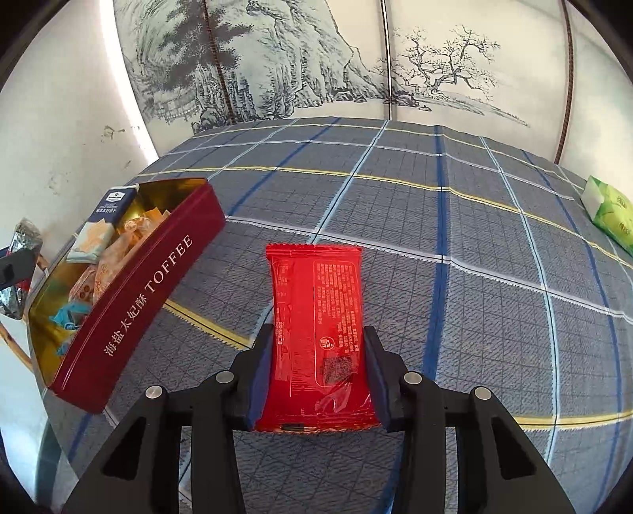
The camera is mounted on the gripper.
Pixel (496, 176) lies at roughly 10 inches from the camera.
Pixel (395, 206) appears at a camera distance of 9 inches.
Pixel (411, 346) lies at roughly 5 inches from the camera.
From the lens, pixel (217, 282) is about 7 inches away.
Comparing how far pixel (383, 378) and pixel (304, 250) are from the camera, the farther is pixel (304, 250).
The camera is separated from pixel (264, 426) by 3 inches.
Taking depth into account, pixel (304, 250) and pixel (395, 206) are 5 inches apart.
